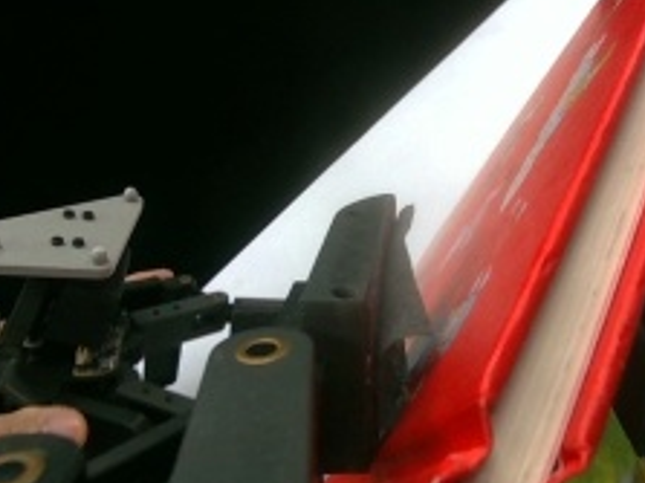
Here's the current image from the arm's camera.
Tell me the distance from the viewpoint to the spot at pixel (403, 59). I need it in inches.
About 53.9 inches.
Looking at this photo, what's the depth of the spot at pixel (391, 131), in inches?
Approximately 19.2 inches.
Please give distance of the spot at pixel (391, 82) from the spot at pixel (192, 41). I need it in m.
I get 0.435 metres.
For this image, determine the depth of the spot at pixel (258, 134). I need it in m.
Around 1.243 metres.
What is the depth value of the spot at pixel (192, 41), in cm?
Looks like 116.1 centimetres.
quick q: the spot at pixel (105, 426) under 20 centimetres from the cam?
No
